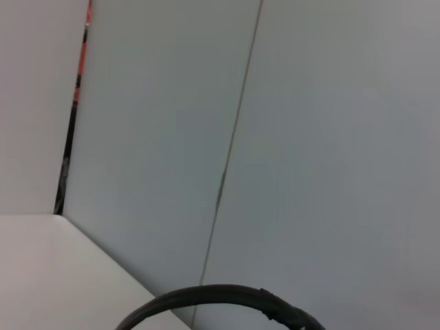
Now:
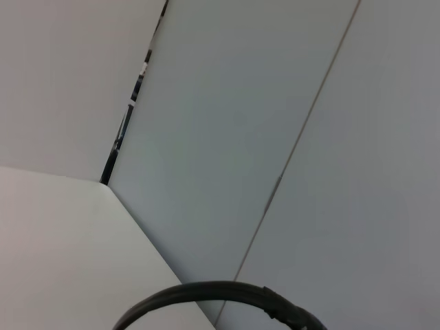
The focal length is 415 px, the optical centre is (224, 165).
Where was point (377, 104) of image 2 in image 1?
[298, 85]
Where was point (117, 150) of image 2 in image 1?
[65, 175]
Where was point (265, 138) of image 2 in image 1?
[205, 137]
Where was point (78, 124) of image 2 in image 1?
[19, 159]
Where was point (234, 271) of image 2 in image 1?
[200, 271]
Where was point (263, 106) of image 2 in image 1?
[198, 107]
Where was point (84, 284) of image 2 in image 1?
[50, 317]
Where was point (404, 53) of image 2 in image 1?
[313, 35]
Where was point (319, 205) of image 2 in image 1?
[265, 190]
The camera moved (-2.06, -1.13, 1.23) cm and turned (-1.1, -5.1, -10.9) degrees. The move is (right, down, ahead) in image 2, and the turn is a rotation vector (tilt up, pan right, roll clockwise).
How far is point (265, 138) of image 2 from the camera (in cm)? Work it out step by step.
Match in image 1: (205, 137)
Lens distortion: small
Corrected for the turn = (205, 137) rotated by (1.1, 5.1, 10.9) degrees = (248, 129)
Shift in x = 248 - 265 = -17 px
Pixels from centre = 248 - 224 = 24 px
Depth = (focal length * move right - pixels from centre * move ahead) / shift = (415 * (-2.06) - 24 * 1.23) / (-17) = (-854.9 - 29.52) / (-17) = -884.42 / (-17) = 52.0 cm
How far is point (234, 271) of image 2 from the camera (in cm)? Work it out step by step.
Match in image 1: (200, 271)
Lens distortion: small
Corrected for the turn = (200, 271) rotated by (1.1, 5.1, 10.9) degrees = (218, 259)
Shift in x = 218 - 234 = -16 px
Pixels from centre = 218 - 224 = -6 px
Depth = (focal length * move right - pixels from centre * move ahead) / shift = (415 * (-2.06) - (-6) * 1.23) / (-16) = (-854.9 - (-7.38)) / (-16) = -847.52 / (-16) = 53.0 cm
